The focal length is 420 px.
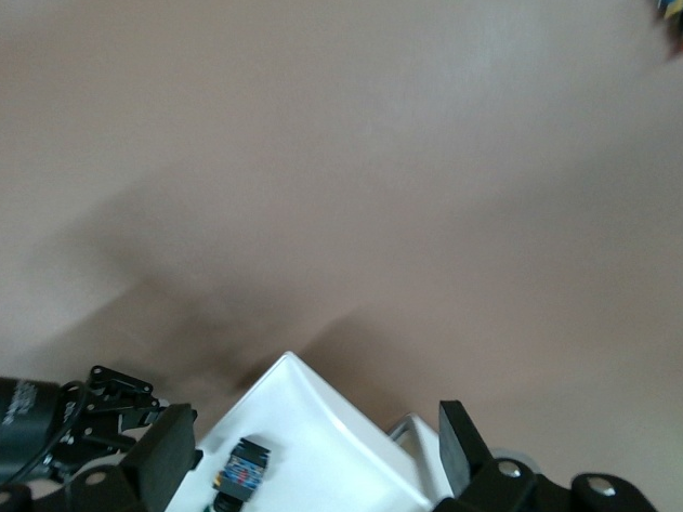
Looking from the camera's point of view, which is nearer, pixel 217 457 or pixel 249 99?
pixel 217 457

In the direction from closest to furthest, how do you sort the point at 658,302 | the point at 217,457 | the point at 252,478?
the point at 252,478
the point at 217,457
the point at 658,302

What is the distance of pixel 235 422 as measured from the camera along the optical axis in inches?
15.47

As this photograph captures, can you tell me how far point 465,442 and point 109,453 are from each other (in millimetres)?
329

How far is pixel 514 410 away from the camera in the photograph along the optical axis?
474 mm

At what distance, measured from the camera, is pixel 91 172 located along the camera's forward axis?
1.430 ft

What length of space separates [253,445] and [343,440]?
0.085 m

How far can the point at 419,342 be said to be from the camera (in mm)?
463

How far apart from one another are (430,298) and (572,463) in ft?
0.869

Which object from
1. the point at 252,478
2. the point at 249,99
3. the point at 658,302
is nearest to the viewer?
the point at 252,478

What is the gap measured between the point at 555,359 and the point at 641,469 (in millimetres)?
175

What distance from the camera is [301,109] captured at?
1.400 ft

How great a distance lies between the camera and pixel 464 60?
41.9 cm

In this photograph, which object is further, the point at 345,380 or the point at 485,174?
the point at 345,380

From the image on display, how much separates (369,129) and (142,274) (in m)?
0.287

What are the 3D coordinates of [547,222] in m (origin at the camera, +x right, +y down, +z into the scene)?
(0.219, -0.036, 0.442)

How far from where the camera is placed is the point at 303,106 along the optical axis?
42.6 cm

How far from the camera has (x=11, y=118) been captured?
428 millimetres

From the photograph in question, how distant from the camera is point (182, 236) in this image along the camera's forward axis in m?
0.446

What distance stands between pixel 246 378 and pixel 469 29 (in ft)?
1.428

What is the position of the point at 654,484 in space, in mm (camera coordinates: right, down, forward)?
(369, 269, 487)

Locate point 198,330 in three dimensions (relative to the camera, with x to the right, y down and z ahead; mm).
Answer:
(-157, 82, 461)

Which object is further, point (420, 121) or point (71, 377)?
point (71, 377)
